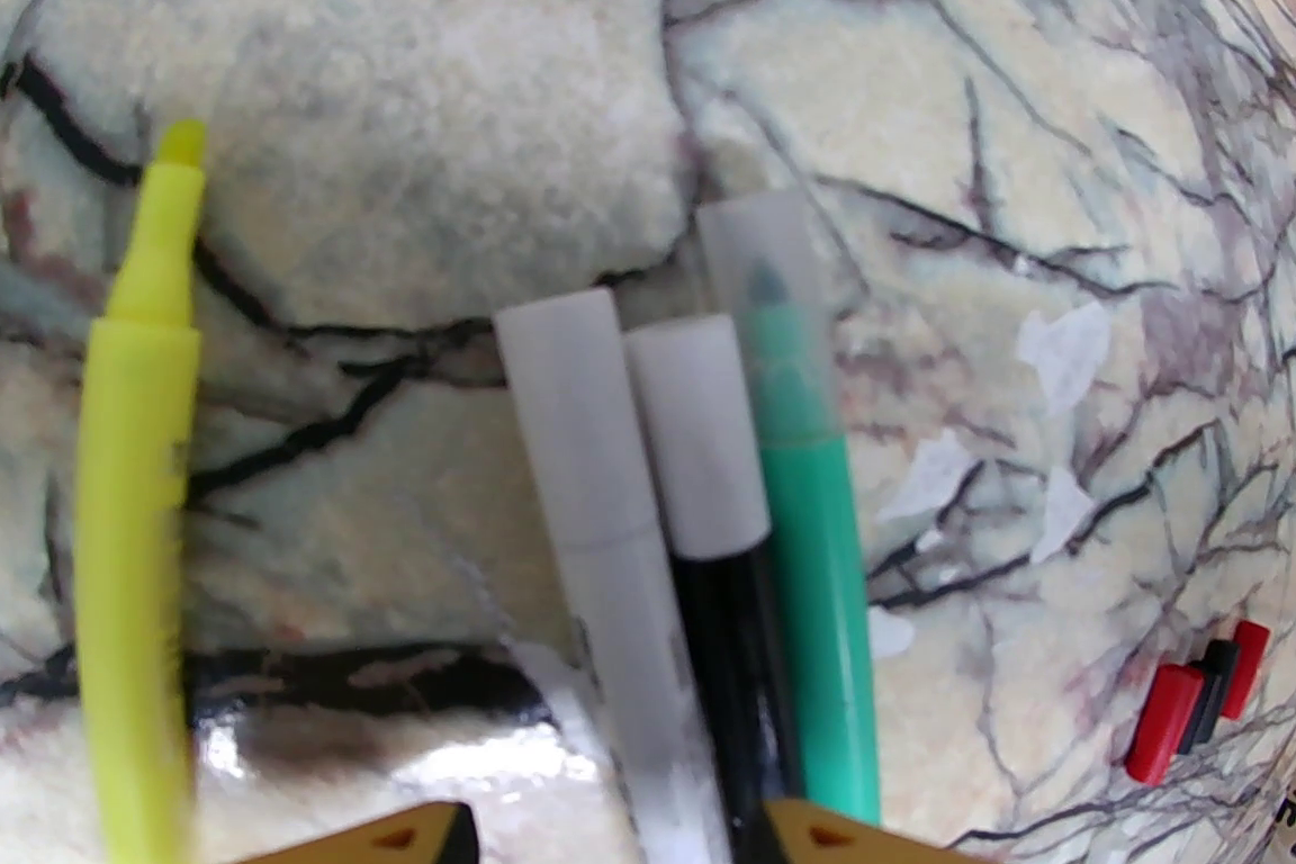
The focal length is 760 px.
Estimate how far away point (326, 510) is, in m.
0.094
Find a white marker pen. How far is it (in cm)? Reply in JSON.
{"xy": [561, 345], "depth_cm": 8.8}
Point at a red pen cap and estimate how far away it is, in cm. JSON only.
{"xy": [1177, 685], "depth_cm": 17.1}
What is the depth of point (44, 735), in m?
0.082
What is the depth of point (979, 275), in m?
0.126
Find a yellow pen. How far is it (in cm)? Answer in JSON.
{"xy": [142, 366], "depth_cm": 7.4}
